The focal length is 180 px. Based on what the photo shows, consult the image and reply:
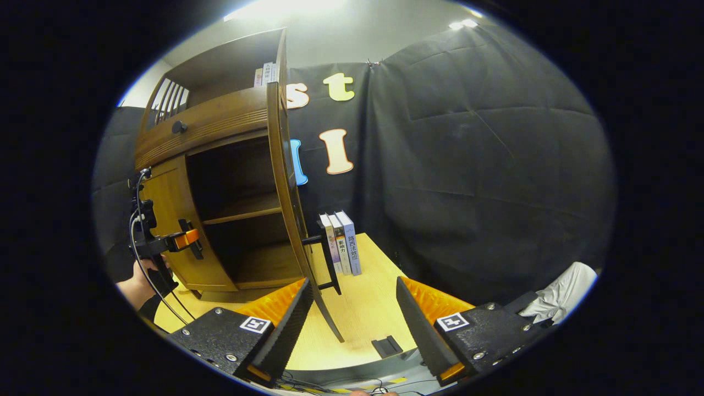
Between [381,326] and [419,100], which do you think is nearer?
[381,326]

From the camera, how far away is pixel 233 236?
70.3 cm

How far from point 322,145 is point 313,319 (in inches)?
41.03

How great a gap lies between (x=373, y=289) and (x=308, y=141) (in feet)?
3.260

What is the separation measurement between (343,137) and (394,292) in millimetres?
1024

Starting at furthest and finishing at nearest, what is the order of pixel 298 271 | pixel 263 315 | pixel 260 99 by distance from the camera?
1. pixel 298 271
2. pixel 260 99
3. pixel 263 315

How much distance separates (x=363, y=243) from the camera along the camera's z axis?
90.3 cm

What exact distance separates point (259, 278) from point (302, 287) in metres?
0.508

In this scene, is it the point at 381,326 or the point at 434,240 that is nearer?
the point at 381,326

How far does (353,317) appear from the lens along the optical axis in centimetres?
43.0

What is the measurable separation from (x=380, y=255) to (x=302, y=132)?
37.00 inches

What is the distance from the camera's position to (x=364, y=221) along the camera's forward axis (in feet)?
3.992

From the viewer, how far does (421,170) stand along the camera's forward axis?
2.534ft

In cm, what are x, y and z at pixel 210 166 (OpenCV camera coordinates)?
(-63.3, -17.9, 57.8)

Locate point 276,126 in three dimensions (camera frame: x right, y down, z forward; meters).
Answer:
(-0.070, -0.079, 0.136)

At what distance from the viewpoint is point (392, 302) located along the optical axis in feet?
1.516

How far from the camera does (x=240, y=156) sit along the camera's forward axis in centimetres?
61.4

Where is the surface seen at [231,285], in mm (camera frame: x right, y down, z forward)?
(-426, 329, 440)

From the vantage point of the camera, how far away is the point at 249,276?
50.1 cm

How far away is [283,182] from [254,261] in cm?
63.7

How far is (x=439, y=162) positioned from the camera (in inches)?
26.61

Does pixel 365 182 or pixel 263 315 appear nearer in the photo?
pixel 263 315

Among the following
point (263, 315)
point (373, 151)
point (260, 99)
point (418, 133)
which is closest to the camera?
point (263, 315)
